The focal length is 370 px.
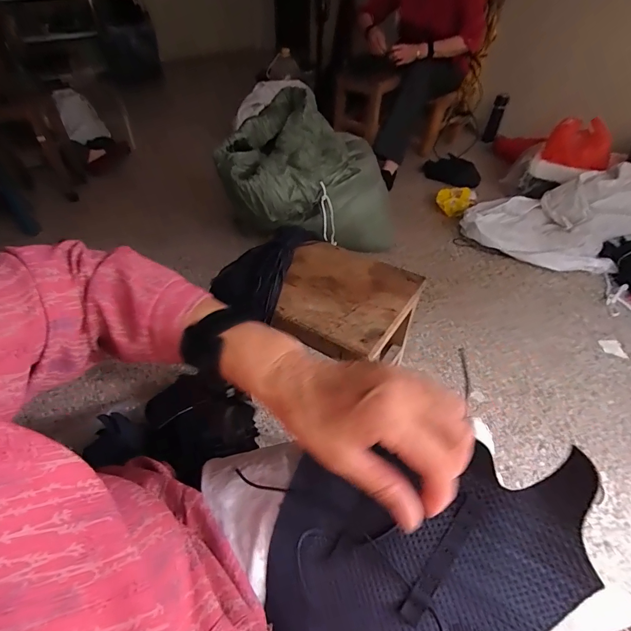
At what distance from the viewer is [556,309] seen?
124.0 cm

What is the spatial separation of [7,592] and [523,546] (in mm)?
300

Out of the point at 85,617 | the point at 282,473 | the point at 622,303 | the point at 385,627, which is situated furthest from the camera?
the point at 622,303

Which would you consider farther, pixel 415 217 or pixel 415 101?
pixel 415 101

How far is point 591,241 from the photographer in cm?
142.1

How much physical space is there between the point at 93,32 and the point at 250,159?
1.829 metres

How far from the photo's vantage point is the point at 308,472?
0.311 meters

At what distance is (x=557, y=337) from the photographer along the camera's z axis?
45.71 inches

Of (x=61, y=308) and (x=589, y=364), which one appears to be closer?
(x=61, y=308)

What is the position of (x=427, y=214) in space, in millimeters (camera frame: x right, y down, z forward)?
(447, -409, 1602)

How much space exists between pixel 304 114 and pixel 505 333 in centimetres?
86.4

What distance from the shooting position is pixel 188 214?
177.4cm

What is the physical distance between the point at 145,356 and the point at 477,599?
29.1 cm

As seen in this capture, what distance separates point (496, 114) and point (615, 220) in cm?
92.5

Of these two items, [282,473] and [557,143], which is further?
[557,143]

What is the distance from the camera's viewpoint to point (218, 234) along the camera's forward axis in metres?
1.818

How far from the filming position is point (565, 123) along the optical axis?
1615 millimetres

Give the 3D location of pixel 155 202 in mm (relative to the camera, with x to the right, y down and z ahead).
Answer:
(-780, -546, 1737)

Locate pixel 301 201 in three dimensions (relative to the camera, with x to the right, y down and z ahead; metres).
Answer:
(-0.052, -0.348, 1.157)

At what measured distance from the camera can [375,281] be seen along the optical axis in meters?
0.674

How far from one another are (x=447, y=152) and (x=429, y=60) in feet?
1.547

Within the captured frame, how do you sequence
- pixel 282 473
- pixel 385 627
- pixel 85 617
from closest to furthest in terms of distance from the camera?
pixel 85 617 → pixel 385 627 → pixel 282 473

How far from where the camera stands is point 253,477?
331 millimetres
